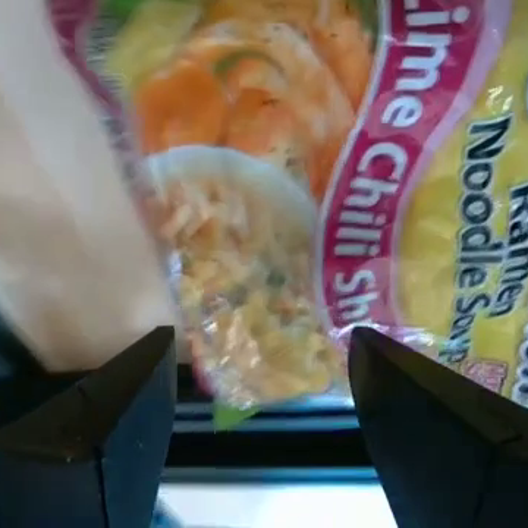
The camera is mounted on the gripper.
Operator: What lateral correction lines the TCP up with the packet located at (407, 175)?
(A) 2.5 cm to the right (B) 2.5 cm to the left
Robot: (A)
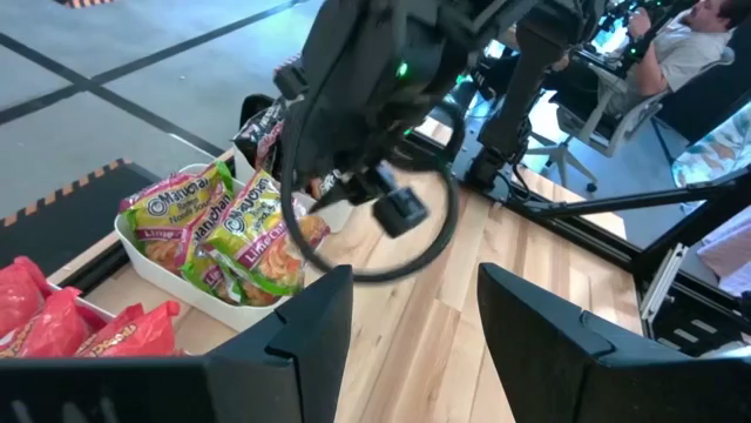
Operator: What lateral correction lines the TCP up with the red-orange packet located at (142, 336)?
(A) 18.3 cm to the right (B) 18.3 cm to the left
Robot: (B)
